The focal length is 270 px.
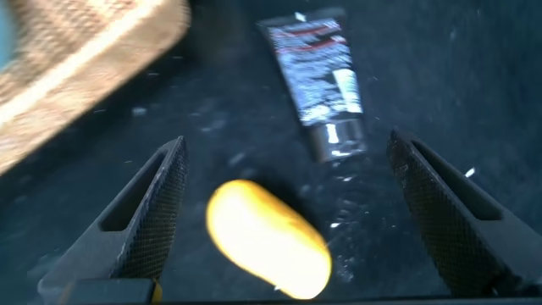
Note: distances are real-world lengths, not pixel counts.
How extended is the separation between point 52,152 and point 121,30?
128 mm

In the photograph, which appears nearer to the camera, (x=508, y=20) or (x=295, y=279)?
(x=295, y=279)

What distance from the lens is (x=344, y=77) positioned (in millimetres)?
216

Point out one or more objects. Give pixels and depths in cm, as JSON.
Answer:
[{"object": "mango", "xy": [267, 237], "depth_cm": 20.4}, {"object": "tube", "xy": [318, 80], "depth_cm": 21.4}]

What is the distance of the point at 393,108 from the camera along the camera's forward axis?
0.259 metres

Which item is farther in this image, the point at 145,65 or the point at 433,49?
the point at 433,49

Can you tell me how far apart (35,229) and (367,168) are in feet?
0.959

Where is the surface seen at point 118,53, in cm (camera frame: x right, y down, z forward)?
(-9.9, -6.6, 18.4)

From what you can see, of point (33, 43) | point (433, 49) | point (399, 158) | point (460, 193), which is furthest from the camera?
point (433, 49)

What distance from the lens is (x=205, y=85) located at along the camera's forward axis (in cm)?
23.3

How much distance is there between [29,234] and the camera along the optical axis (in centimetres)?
22.1

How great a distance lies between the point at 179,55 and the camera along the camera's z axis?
22.8cm

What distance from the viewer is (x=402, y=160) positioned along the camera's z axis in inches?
4.32

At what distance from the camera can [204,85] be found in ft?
0.763

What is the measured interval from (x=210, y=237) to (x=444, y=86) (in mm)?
264

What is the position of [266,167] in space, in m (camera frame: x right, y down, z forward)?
(0.001, 0.014, 0.245)

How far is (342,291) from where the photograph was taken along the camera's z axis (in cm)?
26.3

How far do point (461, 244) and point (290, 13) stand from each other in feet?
0.721
